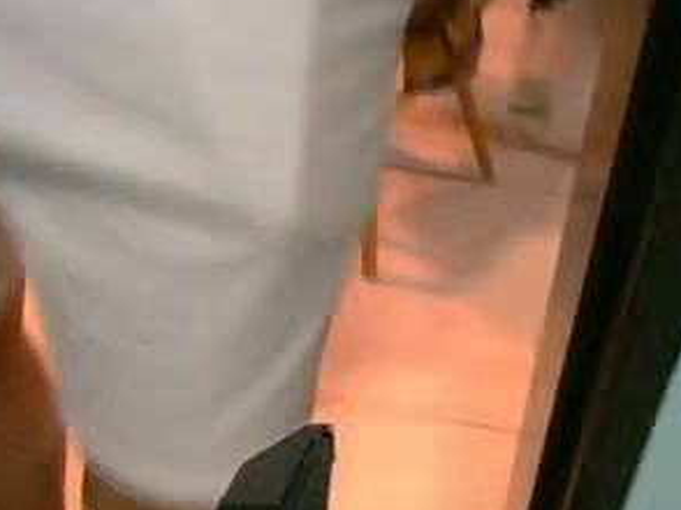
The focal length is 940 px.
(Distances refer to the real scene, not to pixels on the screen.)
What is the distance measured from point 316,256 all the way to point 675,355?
0.519 ft

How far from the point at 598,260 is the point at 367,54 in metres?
0.128

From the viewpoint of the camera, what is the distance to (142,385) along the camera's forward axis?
0.435m

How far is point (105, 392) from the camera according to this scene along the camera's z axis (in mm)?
449

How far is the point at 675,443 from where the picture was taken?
15.14 inches

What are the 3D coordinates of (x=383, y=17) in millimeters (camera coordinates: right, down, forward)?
(19, -97, 400)

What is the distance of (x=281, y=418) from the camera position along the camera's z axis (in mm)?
474

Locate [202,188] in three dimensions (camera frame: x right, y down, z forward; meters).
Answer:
(-0.051, -0.025, 0.371)

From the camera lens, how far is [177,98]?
35.0 centimetres

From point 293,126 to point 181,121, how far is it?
0.041m

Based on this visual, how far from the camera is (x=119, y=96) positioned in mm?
350

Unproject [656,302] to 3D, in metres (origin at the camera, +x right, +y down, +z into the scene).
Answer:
(0.118, 0.017, 0.342)

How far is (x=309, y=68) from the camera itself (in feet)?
1.180

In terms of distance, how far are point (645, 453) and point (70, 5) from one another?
11.15 inches

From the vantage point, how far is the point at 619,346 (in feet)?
1.191

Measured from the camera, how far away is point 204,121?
1.163 ft

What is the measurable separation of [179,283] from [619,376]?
18.4 centimetres

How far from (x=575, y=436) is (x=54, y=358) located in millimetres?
248
